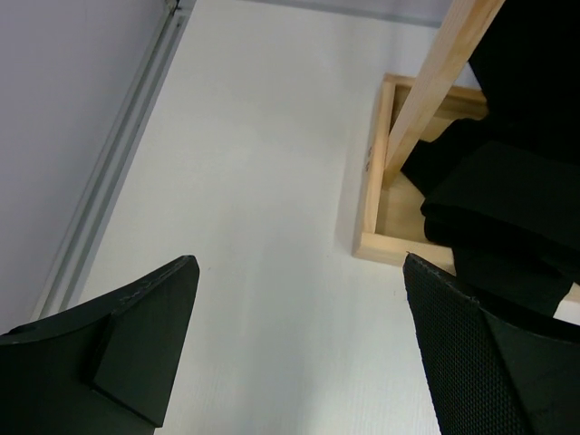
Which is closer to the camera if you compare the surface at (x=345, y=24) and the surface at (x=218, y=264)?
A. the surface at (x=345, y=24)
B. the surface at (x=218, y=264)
B
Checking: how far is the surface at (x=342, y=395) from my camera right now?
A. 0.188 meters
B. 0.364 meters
B
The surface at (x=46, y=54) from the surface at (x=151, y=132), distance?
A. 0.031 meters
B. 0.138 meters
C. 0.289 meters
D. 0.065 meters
B
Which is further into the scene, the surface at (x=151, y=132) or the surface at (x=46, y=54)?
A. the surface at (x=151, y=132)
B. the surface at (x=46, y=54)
A
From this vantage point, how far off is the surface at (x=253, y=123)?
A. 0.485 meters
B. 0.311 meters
A
